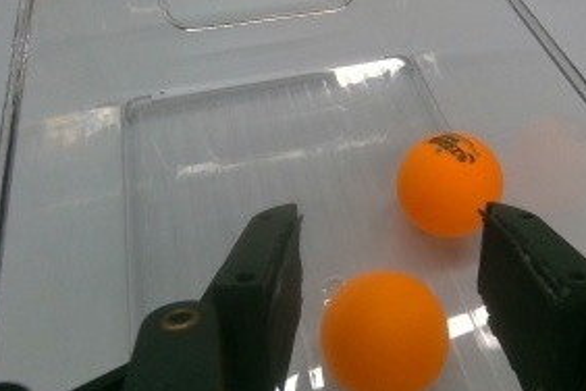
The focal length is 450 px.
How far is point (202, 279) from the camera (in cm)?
18.0
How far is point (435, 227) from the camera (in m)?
0.173
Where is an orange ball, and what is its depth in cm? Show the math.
Position in the image: (449, 181)
Edge pixels: (397, 185), (501, 185)
Size in pixels = 501 - 397 = 104 px
Actual size ~ 3.8 cm
Distance from the camera = focal length * actual size / size in pixels = 450 * 3.8 / 104 = 16.4 cm
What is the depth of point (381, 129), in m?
0.224
